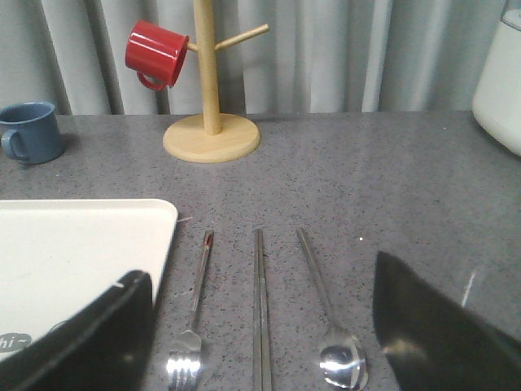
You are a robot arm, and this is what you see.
Question: What's the approach distance from the fingertips to the white plate at <66, 248>, in centimetres? Leave out the unit.
Answer: 26.9

Question: lateral delta fingertips to the white plate at <66, 248>
I need it in centimetres. Leave out the unit. Positive means right.
Answer: -20.3

